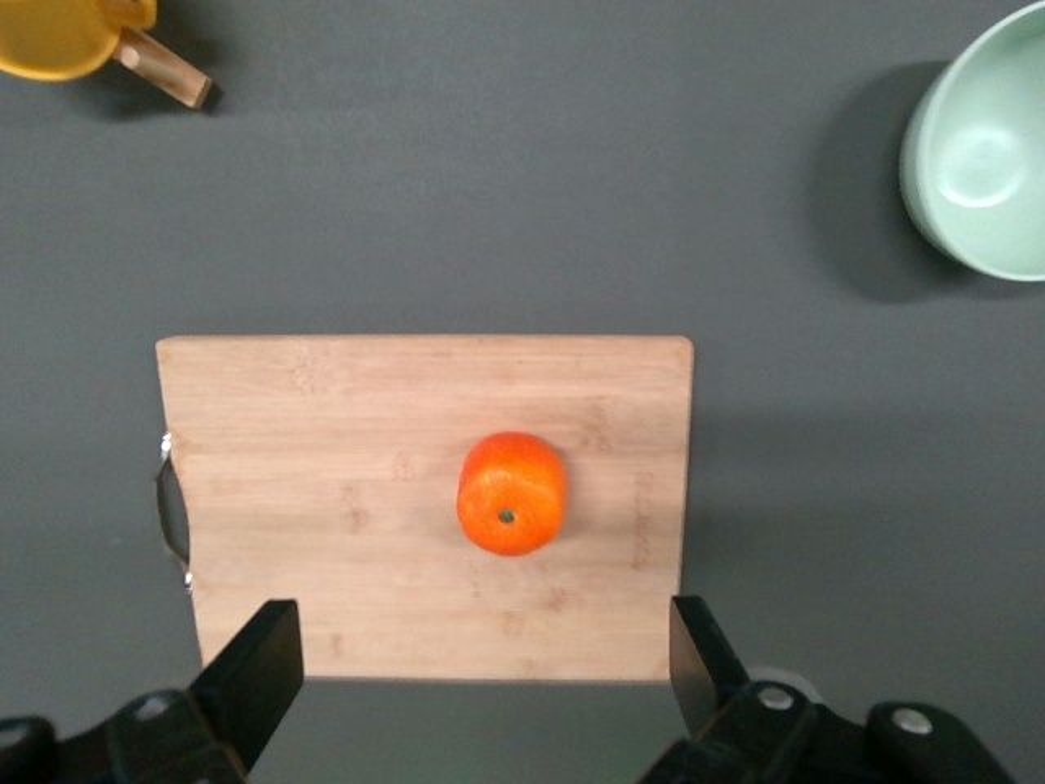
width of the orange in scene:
6 cm
